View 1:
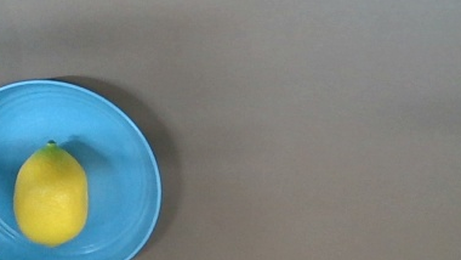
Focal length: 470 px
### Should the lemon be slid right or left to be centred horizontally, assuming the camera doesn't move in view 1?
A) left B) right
B)

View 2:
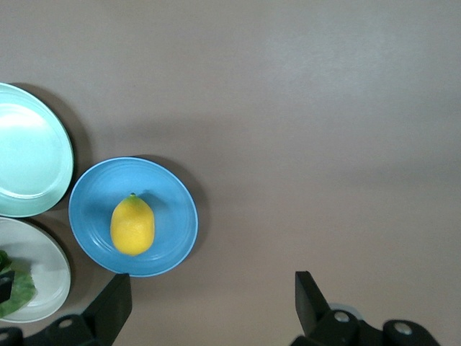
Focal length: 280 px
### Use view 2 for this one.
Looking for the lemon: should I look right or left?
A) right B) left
B)

